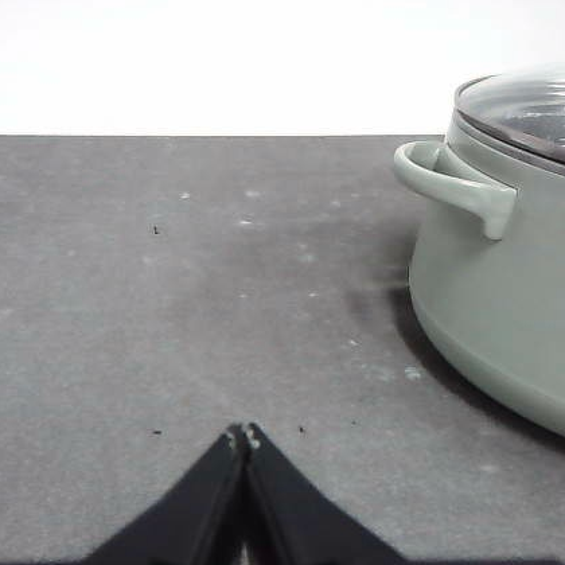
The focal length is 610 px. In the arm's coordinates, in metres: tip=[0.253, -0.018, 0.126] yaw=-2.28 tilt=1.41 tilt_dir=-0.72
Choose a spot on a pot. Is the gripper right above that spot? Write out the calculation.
Pot: pixel (556, 307)
Going straight down, the gripper lands: below the picture
Gap right in the picture ≈ 0.139 m
Gap up in the picture ≈ 0.134 m
Picture right, in the arm's axes = (cos(yaw), sin(yaw)) = (cos(-2.28), sin(-2.28)) = (-0.651, -0.759)
Picture up, in the arm's axes = (-sin(yaw), cos(yaw)) = (0.759, -0.651)
Move = gap right × picture right + gap up × picture up = 0.139 × (-0.651, -0.759) + 0.134 × (0.759, -0.651) = (0.011, -0.193) m
Goal = tip + move = (0.253, -0.018) + (0.011, -0.193) = (0.264, -0.211) m
Length of the move = √(0.011² + (-0.193)²) = 0.193 m
Lined up (within 0.02 m)? 0.193 ≥ 0.02, so no
